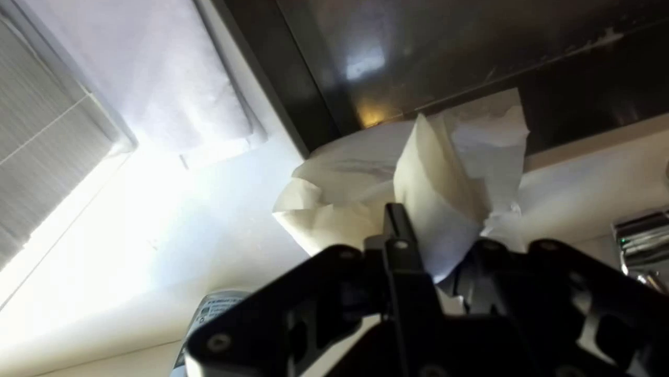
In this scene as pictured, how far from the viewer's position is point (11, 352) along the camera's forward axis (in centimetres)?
49.6

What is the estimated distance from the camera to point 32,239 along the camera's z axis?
8.49 inches

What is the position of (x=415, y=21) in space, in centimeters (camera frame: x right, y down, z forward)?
(8.1, -17.5, 39.8)

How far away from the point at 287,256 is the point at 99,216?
0.562ft

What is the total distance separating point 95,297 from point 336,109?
34.1 centimetres

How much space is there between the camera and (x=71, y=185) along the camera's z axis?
0.807 feet

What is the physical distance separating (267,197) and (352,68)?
0.19m

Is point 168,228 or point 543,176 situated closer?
point 543,176

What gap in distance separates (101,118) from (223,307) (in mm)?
205

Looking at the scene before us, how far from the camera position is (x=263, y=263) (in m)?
0.37

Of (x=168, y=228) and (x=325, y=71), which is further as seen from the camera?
(x=325, y=71)

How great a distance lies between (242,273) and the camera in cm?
38.3

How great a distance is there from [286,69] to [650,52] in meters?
0.37

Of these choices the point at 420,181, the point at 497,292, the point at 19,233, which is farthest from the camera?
the point at 19,233

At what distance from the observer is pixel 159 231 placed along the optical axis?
35.2cm

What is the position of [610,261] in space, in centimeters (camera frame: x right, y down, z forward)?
(23.4, 6.1, 32.9)

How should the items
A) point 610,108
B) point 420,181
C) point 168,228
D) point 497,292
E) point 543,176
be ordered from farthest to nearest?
point 610,108
point 168,228
point 543,176
point 420,181
point 497,292

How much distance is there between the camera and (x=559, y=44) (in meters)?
0.41

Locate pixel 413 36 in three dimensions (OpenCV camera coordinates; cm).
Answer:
(8.1, -16.2, 40.8)

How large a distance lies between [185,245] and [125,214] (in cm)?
5.8

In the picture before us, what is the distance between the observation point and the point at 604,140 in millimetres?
295

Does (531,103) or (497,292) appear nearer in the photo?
(497,292)

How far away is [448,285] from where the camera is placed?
126 mm
